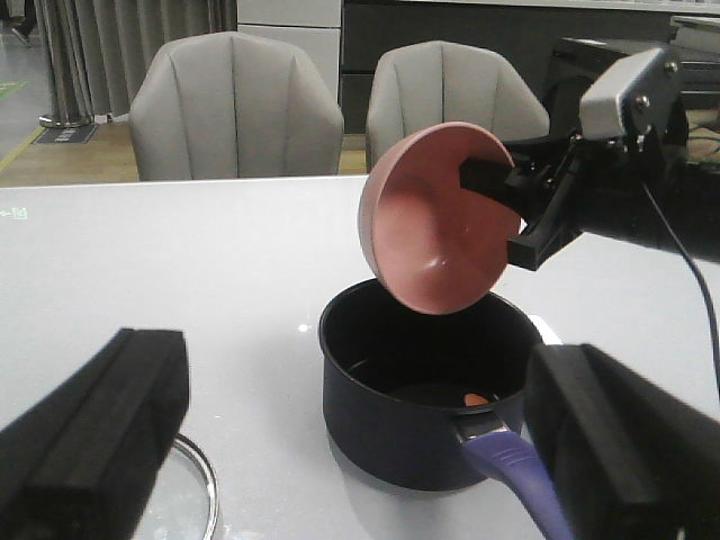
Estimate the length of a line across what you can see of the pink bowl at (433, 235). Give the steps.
Physical size ≈ 12.4 cm
Opposite edges: (428, 127), (448, 312)
Size in the image = sqrt((448 - 428)^2 + (312 - 127)^2) = 186 px
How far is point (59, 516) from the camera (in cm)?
6.8
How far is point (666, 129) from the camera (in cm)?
29.3
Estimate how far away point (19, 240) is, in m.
0.682
